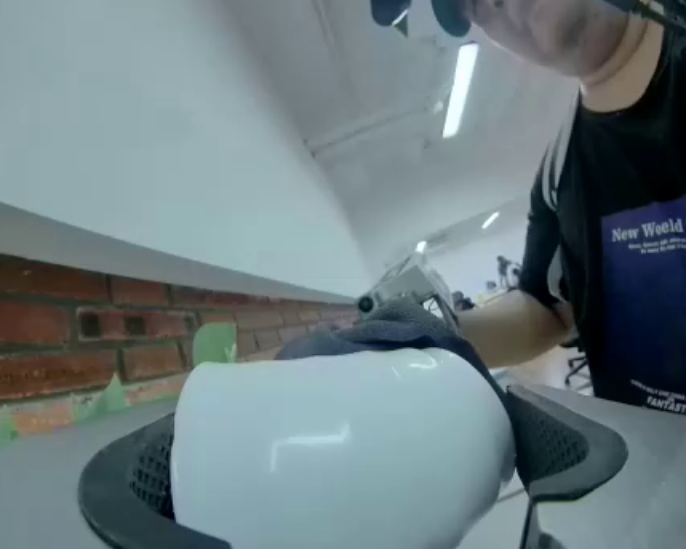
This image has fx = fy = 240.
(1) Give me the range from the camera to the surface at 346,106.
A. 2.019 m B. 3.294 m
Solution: A
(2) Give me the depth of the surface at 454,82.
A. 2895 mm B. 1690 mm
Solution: B
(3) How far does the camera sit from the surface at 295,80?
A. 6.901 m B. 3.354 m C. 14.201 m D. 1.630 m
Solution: D
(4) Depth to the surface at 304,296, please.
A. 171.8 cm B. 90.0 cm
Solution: B
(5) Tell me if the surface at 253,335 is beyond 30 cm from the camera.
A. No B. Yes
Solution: B
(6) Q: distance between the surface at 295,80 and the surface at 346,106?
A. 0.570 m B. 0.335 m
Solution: A
